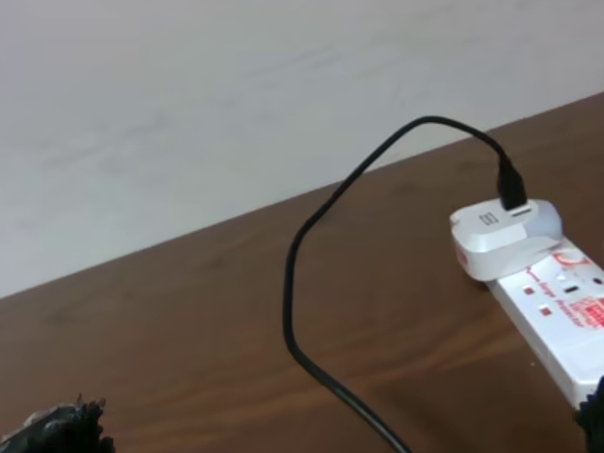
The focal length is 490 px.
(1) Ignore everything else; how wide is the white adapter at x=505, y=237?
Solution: 69mm
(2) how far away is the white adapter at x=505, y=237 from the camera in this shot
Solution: 322mm
